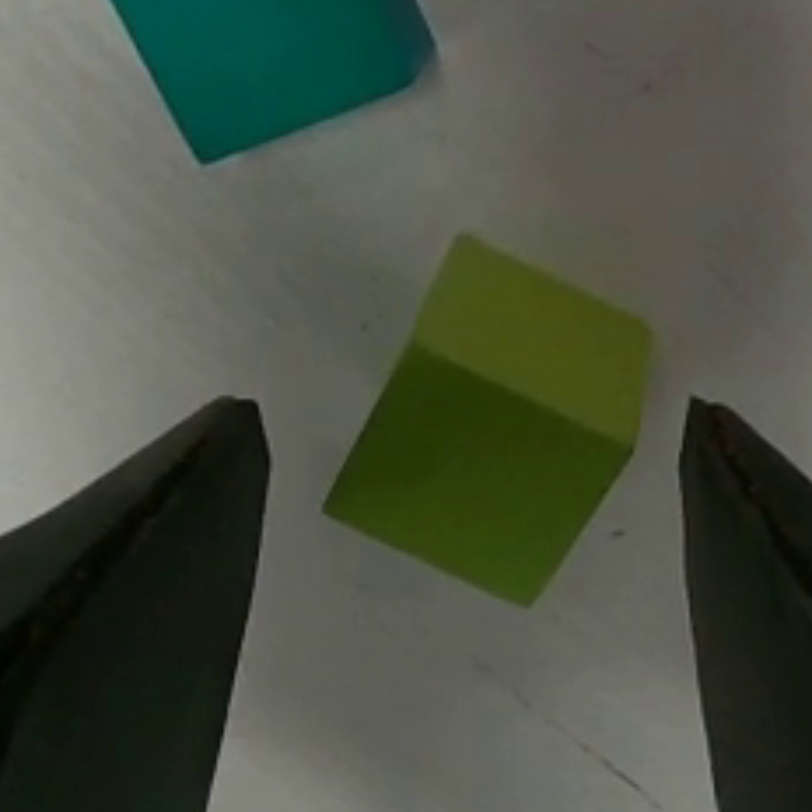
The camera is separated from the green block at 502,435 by 137 mm.
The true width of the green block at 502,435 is 24 mm.
